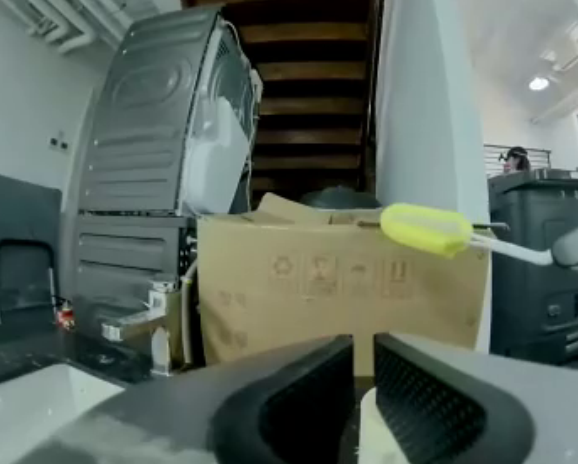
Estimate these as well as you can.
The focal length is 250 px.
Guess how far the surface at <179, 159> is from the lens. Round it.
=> 79 centimeters
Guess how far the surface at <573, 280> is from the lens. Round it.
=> 52 centimeters
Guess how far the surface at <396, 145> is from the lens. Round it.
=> 130 centimeters
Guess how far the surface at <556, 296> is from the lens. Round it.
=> 54 centimeters
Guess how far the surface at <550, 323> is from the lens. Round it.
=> 54 centimeters
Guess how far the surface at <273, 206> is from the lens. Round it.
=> 94 centimeters
